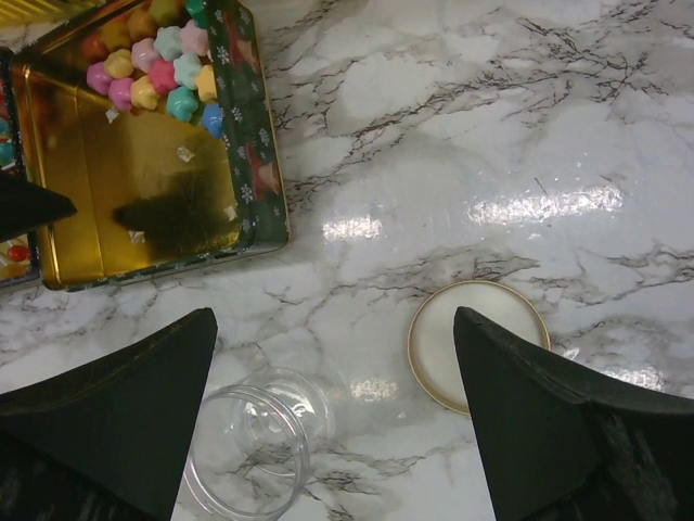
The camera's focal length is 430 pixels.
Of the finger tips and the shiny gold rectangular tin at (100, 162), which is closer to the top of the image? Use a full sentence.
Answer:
The shiny gold rectangular tin at (100, 162) is nearer the top of the image than the finger tips.
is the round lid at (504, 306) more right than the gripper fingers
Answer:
Yes
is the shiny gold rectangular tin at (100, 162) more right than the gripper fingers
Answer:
No
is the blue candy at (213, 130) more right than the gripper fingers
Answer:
No
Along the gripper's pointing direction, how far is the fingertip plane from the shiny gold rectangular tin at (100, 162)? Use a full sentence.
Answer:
The remaining forward travel before the fingers are even with the shiny gold rectangular tin at (100, 162) is 19.6 cm.
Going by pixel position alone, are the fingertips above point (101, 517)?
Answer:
Yes.
